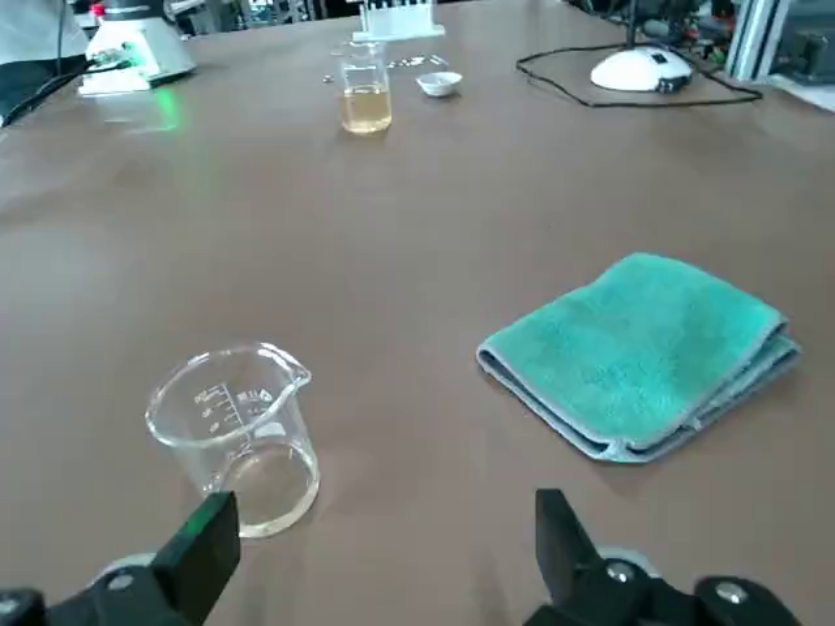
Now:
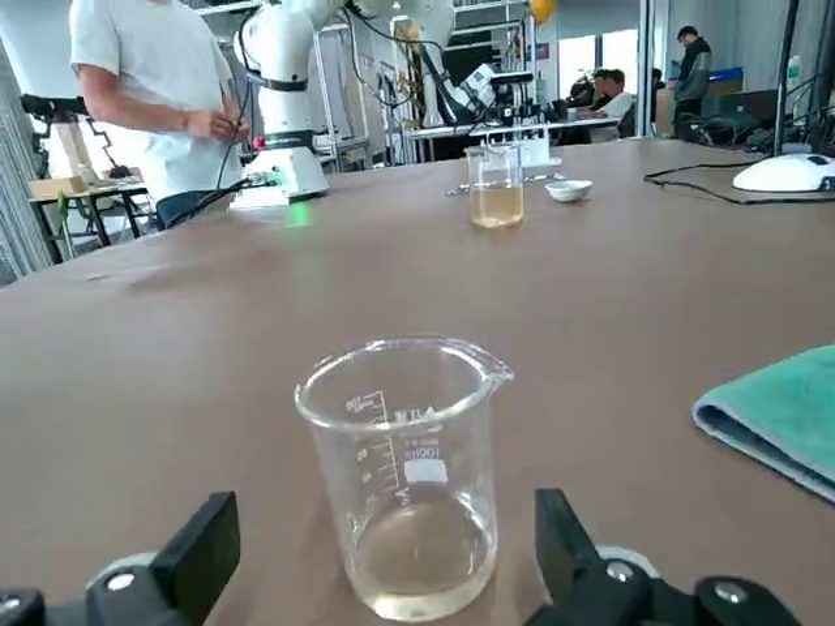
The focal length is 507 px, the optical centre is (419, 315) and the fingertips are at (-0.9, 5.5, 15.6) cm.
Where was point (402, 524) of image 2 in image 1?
[251, 471]
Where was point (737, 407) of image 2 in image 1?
[503, 351]
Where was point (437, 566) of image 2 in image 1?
[276, 500]
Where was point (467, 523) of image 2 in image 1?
[299, 464]
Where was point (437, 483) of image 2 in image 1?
[278, 436]
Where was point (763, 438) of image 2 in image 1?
[514, 376]
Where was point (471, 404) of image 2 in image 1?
[280, 405]
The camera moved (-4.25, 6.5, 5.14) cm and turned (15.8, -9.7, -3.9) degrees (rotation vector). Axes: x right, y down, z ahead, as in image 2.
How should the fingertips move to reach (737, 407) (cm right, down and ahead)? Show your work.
In image 1: (503, 351)
Lens distortion: small
With the camera's turn undone = (503, 351) rotated by (-15.8, 9.7, 3.9) degrees = (596, 513)
Disparity in x = 596 − 737 = -141 px
Pixels from centre = 596 − 419 = 177 px
Depth = (focal length × move right − pixels from centre × move ahead) ÷ disparity = (507 × (-4.25) − 177 × 5.14) ÷ (-141) = (-2154.75 − 909.78) ÷ (-141) = -3064.53 ÷ (-141) = 21.7 cm
Right of the camera ≈ 13.8 cm
Down from the camera ≈ 4.0 cm
Offset = (right, down, depth) − fingertips = (13.8, 4.0, 21.7) − (-0.9, 5.5, 15.6) = (14.7, -1.5, 6.1) cm
Between the fingers? no
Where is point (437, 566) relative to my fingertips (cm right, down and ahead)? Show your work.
In image 1: (276, 500)
Lens distortion: small
With the camera's turn undone = (276, 500) rotated by (-15.8, 9.7, 3.9) degrees = (333, 661)
Disparity in x = 333 − 437 = -104 px
Pixels from centre = 333 − 419 = -86 px
Depth = (focal length × move right − pixels from centre × move ahead) ÷ disparity = (507 × (-4.25) − (-86) × 5.14) ÷ (-104) = (-2154.75 − (-442.04)) ÷ (-104) = -1712.71 ÷ (-104) = 16.5 cm
Right of the camera = (x − centre x) × depth ÷ focal length = (437 − 419) × 16.5 ÷ 507 = 0.6 cm
Down from the camera = (y − centre y) × depth ÷ focal length = (566 − 315) × 16.5 ÷ 507 = 8.2 cm
Offset = (right, down, depth) − fingertips = (0.6, 8.2, 16.5) − (-0.9, 5.5, 15.6) = (1.5, 2.7, 0.9) cm
Between the fingers? no
